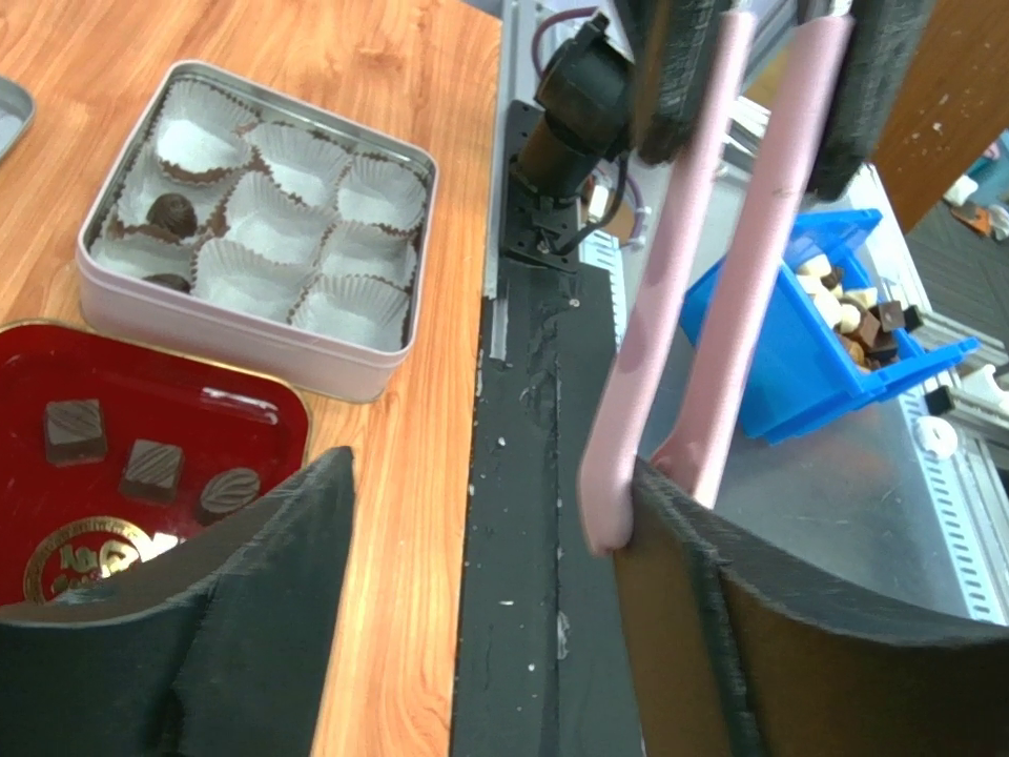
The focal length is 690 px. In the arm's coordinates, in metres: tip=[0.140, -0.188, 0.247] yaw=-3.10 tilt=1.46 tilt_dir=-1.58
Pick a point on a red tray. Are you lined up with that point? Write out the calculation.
Red tray: pixel (8, 527)
Where the gripper would land, going straight down: (287, 665)
Gap right in the picture ~ -0.136 m
Gap up in the picture ~ 0.048 m
Picture right, in the arm's axes = (cos(yaw), sin(yaw)) = (cos(-3.10), sin(-3.10)) = (-0.999, -0.042)
Picture up, in the arm's axes = (-sin(yaw), cos(yaw)) = (0.042, -0.999)
Move = gap right * picture right + gap up * picture up = -0.136 * (-0.999, -0.042) + 0.048 * (0.042, -0.999) = (0.138, -0.042) m
New position = tip + move = (0.140, -0.188) + (0.138, -0.042) = (0.278, -0.230) m
Length of the move = sqrt(0.138**2 + (-0.042)**2) = 0.144 m
Lined up (within 0.02 m)? 0.144 >= 0.02, so no
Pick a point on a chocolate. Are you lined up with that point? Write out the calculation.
Chocolate: pixel (75, 422)
Where the gripper would land, going straight down: (287, 665)
Gap right in the picture ~ -0.122 m
Gap up in the picture ~ 0.098 m
Picture right, in the arm's axes = (cos(yaw), sin(yaw)) = (cos(-3.10), sin(-3.10)) = (-0.999, -0.042)
Picture up, in the arm's axes = (-sin(yaw), cos(yaw)) = (0.042, -0.999)
Move = gap right * picture right + gap up * picture up = -0.122 * (-0.999, -0.042) + 0.098 * (0.042, -0.999) = (0.126, -0.093) m
New position = tip + move = (0.140, -0.188) + (0.126, -0.093) = (0.266, -0.281) m
Length of the move = sqrt(0.126**2 + (-0.093)**2) = 0.157 m
Lined up (within 0.02 m)? 0.157 >= 0.02, so no
